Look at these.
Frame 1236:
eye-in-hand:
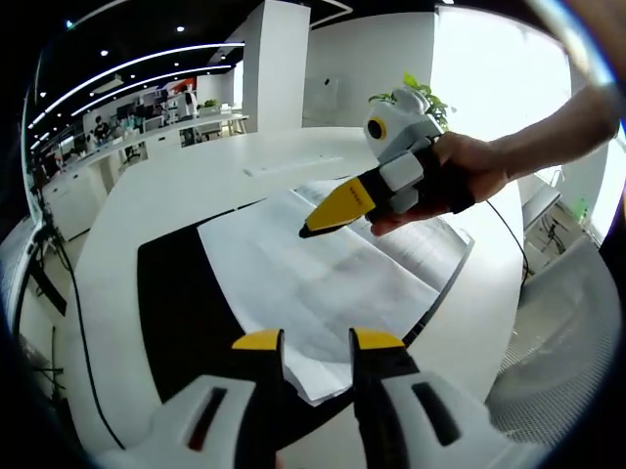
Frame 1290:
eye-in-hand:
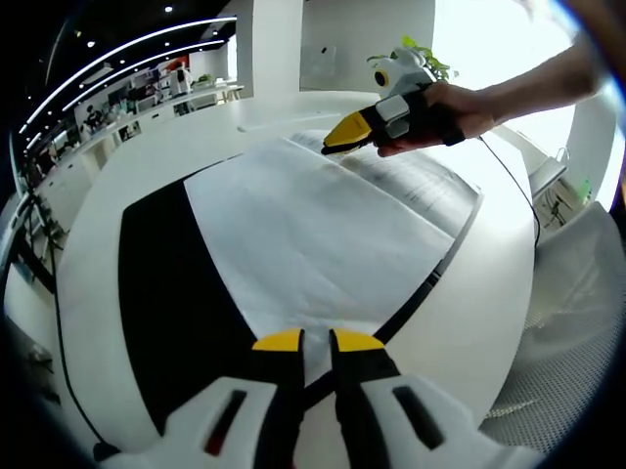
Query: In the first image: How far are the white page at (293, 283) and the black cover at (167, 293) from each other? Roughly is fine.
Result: approx 15 cm
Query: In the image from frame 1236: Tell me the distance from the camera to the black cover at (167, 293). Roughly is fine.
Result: The depth is 18 cm.
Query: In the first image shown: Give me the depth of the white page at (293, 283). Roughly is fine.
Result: It's about 21 cm away.
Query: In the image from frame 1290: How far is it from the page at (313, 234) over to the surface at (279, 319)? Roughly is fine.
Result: Looks like 8 cm.
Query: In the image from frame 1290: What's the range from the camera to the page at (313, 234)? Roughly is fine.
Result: 18 cm, roughly.
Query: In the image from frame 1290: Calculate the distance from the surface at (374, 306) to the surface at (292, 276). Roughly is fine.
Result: Roughly 6 cm in a straight line.
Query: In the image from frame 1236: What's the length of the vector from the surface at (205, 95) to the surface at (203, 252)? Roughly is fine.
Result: About 727 cm apart.
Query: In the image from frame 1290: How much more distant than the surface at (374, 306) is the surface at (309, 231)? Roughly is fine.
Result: 5 cm more distance.
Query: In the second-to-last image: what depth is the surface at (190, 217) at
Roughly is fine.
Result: Approximately 31 cm.
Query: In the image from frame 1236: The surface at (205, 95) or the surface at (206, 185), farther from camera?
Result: Probably the surface at (205, 95).
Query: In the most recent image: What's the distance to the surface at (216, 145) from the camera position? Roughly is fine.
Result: Estimated at 35 cm.
